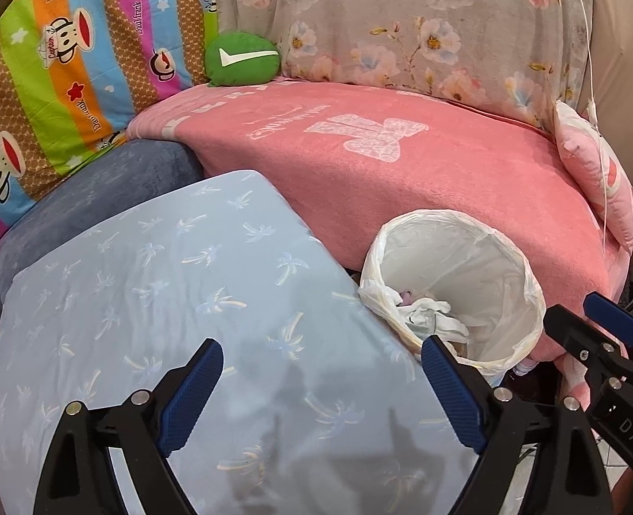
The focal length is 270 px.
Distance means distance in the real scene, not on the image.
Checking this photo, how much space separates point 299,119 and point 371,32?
57.3cm

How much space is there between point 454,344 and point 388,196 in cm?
27.9

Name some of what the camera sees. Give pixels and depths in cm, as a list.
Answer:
- white plastic bag (511, 258): 32.6 cm
- bed (405, 187): 40.7 cm

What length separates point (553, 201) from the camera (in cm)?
37.5

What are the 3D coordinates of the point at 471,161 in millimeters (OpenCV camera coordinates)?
(309, -194, 459)

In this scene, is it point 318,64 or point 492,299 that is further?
point 318,64

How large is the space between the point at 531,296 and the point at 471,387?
0.308 m

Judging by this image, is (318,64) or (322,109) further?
(318,64)

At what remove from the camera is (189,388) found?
7.3 cm

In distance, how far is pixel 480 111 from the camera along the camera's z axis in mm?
739

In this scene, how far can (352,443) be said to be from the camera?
18.7 centimetres

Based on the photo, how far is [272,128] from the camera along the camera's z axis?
551mm

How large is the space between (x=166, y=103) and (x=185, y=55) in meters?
0.265

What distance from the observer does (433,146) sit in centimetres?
49.7

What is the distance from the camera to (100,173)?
634mm

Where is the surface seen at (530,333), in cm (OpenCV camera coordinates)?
(24.1, 8.5, 22.8)

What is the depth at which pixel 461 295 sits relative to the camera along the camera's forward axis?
1.411 feet

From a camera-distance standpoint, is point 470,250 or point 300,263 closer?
point 300,263
